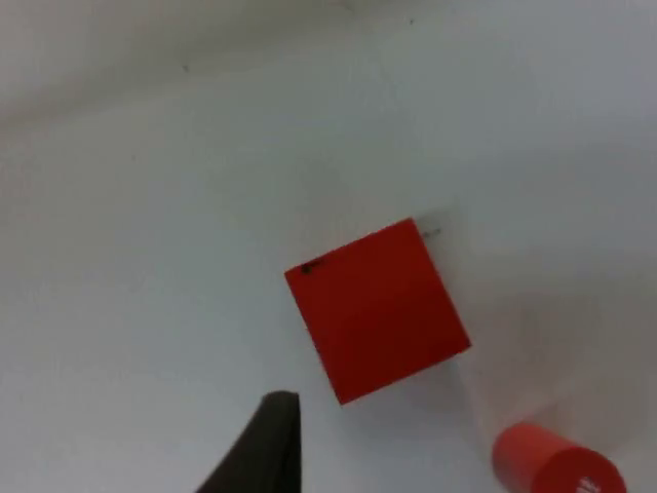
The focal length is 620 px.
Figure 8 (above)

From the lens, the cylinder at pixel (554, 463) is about 19.6 cm away.
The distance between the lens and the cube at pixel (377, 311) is 21.2 cm.
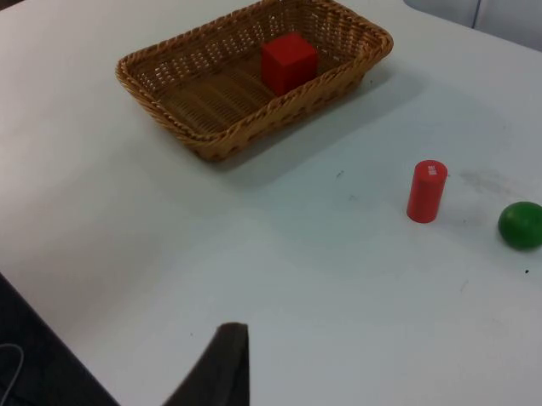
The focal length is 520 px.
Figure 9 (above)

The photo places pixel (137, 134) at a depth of 62.9 cm.
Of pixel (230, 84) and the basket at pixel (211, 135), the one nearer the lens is the basket at pixel (211, 135).
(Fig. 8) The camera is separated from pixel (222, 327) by 26.2 cm.
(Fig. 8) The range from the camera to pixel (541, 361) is 26.0 cm.
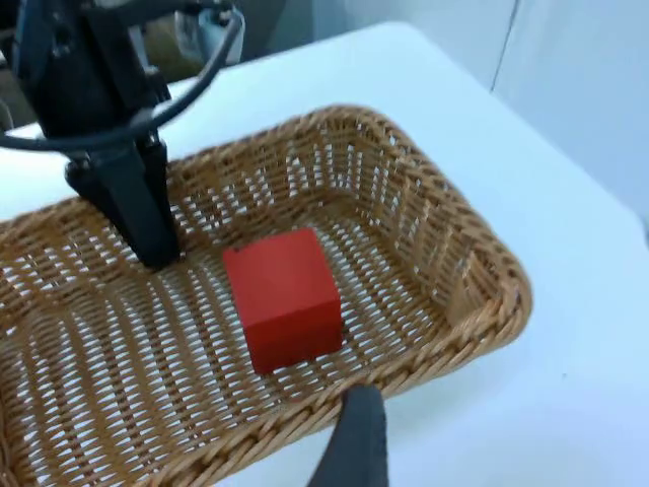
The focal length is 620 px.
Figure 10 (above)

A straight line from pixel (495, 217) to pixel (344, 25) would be 60.5 cm long.
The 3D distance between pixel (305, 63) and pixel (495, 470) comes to 60.5 cm.
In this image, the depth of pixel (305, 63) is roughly 88.3 cm.
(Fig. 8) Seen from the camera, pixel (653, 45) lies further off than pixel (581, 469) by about 8.5 cm.
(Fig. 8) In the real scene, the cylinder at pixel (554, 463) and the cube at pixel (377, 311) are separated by 7.2 cm, point to point.
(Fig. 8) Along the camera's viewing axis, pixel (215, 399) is 25.7 cm out.
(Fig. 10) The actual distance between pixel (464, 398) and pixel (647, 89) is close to 37.8 cm.
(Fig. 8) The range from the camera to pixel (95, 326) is 26.2 cm.
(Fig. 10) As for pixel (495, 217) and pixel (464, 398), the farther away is pixel (495, 217).
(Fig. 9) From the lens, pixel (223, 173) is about 57.6 cm away.
